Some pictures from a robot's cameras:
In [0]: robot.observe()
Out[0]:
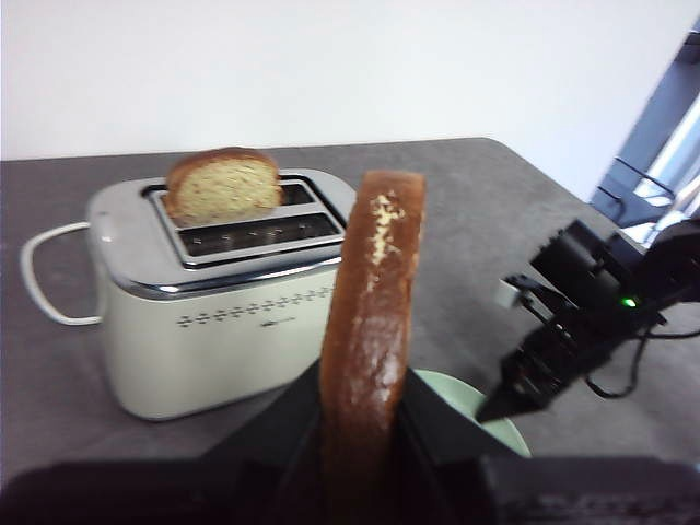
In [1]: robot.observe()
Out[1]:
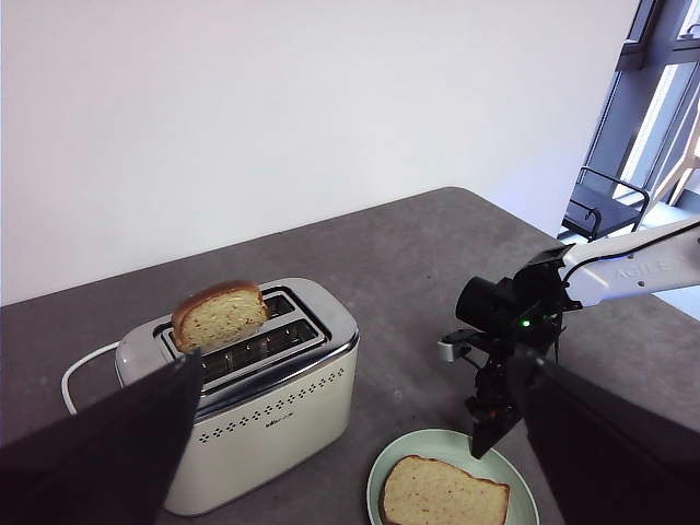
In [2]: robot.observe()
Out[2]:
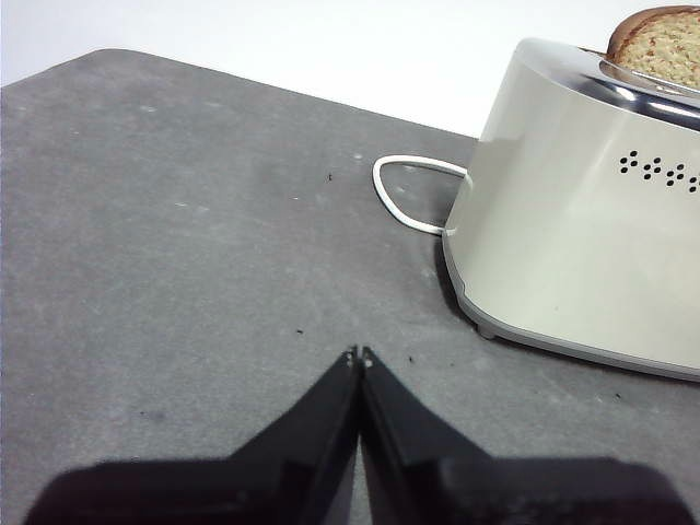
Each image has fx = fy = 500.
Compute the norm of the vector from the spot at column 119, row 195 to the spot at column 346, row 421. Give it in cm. 36.6cm
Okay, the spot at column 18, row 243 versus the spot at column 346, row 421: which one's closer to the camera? the spot at column 346, row 421
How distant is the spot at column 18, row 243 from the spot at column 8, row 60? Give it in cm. 57.0cm
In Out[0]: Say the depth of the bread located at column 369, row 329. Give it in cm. 9.4cm
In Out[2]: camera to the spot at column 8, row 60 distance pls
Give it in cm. 72.5cm
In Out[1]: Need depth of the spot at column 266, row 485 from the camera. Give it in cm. 60.0cm
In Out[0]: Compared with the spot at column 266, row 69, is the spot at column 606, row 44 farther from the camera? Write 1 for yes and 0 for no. 1
